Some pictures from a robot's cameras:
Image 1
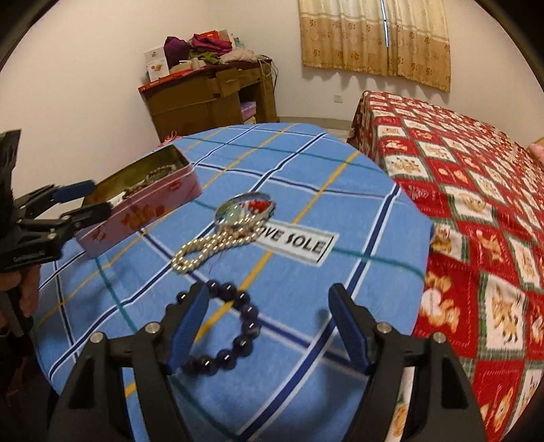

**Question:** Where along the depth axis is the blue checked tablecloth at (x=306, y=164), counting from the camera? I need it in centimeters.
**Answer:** 28.0

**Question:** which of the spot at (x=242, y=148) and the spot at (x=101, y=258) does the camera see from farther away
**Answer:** spot at (x=242, y=148)

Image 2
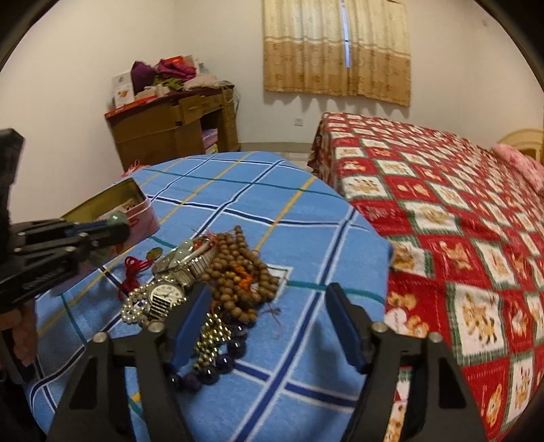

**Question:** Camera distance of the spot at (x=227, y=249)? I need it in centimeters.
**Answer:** 19.1

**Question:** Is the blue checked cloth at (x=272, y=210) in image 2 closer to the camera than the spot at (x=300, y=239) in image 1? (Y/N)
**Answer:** N.

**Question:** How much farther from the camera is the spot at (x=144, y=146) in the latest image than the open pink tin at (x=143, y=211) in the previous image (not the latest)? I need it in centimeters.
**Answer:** 89.7

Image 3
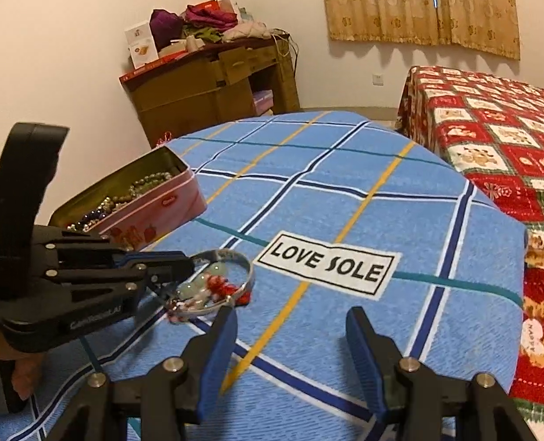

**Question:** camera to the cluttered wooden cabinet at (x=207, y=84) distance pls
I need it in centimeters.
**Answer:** 112.5

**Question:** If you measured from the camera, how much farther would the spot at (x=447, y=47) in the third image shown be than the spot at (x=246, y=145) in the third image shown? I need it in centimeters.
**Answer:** 102.0

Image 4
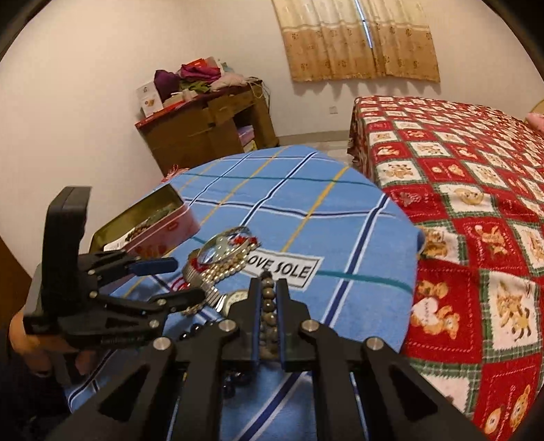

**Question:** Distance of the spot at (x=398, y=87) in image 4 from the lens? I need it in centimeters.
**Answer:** 148.9

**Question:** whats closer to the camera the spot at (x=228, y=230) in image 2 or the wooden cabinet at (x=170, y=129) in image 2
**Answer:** spot at (x=228, y=230) in image 2

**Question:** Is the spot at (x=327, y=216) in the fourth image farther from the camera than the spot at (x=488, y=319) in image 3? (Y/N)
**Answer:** Y.

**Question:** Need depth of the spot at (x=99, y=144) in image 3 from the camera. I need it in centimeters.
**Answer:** 115.5

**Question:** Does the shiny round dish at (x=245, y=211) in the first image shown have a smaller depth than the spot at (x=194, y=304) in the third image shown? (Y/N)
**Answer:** N.

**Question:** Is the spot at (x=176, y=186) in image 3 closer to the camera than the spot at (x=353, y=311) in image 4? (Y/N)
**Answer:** N.

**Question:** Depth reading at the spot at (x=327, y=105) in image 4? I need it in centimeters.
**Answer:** 189.3

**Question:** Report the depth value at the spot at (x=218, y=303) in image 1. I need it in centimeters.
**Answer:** 15.8

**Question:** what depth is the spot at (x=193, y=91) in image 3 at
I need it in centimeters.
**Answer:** 117.1

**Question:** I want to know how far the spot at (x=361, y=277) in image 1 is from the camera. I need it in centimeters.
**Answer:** 13.9

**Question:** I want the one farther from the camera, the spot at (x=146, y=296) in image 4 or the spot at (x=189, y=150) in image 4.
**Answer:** spot at (x=189, y=150) in image 4

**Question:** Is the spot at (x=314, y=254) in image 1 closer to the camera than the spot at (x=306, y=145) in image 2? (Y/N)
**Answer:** Y.

